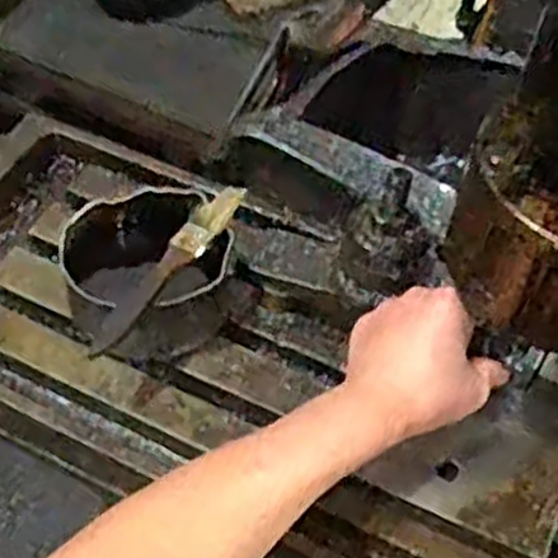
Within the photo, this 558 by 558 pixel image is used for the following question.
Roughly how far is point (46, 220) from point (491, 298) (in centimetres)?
33.7

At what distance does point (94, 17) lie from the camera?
5.058 ft

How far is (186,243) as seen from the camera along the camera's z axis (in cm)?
55.1

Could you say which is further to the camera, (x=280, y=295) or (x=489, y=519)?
(x=280, y=295)

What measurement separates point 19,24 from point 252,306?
1157 millimetres

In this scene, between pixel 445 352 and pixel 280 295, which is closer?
pixel 445 352

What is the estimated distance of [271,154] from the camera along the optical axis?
2.281 ft

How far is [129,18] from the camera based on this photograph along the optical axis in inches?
57.28

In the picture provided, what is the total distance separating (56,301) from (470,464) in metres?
0.288

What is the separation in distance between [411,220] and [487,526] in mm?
178

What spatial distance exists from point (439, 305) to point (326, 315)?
0.404ft

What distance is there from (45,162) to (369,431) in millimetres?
387

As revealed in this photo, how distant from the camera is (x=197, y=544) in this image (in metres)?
0.369

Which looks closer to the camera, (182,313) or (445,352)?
(445,352)

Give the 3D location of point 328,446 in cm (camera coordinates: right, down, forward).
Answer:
(2.4, 8.2, 43.1)

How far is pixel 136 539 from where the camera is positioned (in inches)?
13.88

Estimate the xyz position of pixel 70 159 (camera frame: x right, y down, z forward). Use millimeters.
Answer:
(-172, -98, 721)

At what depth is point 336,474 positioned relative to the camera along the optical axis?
0.432m

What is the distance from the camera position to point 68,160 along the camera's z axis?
719mm

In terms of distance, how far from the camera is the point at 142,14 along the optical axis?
4.967 feet

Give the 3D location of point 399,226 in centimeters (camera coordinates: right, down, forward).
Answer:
(6.9, -2.9, 52.2)
